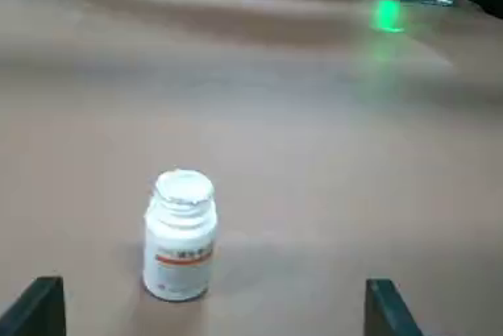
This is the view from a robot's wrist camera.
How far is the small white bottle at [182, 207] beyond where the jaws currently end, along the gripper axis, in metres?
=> 0.072 m forward.
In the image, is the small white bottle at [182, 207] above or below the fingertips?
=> The small white bottle at [182, 207] appears above the fingertips in the image.
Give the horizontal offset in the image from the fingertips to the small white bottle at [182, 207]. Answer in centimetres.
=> Should be 2.1 cm left.
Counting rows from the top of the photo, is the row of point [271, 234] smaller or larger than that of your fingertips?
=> The row number is smaller for point [271, 234].
